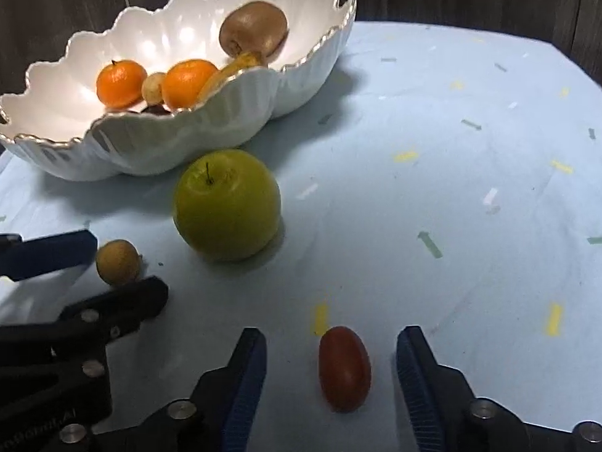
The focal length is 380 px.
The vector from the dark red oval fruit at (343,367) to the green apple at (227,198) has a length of 7.7 cm.
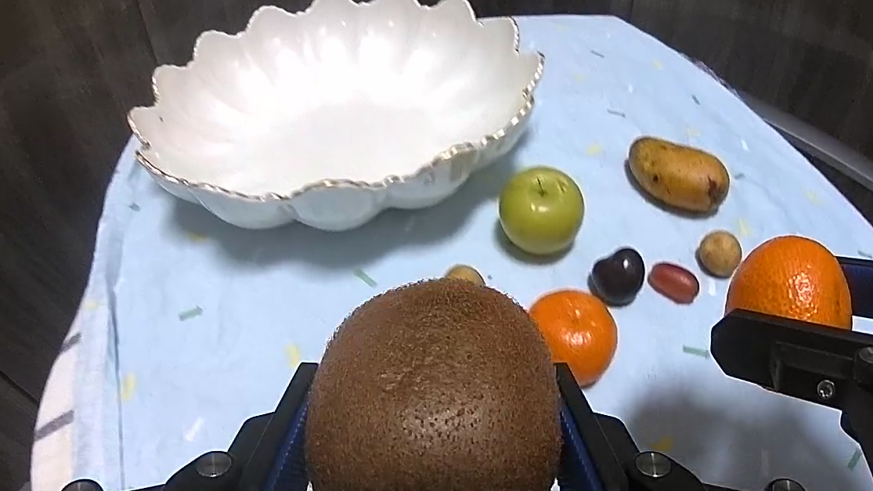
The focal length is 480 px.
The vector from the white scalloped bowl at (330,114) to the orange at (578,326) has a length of 26.3 cm.
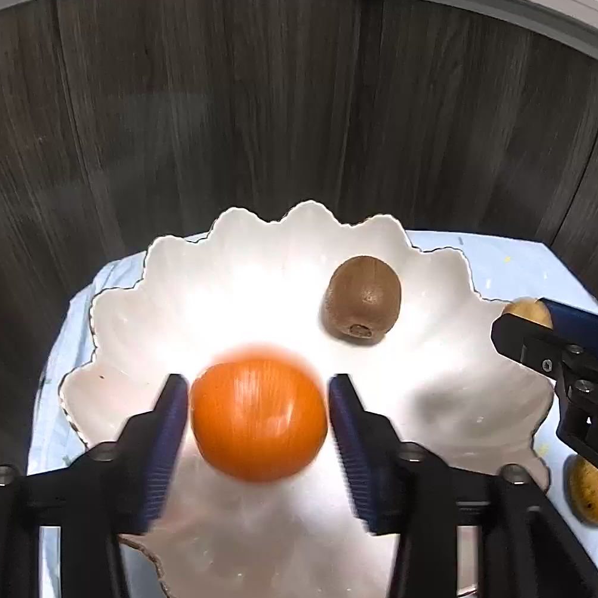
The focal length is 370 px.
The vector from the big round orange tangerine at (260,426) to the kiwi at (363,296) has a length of 16.9 cm.
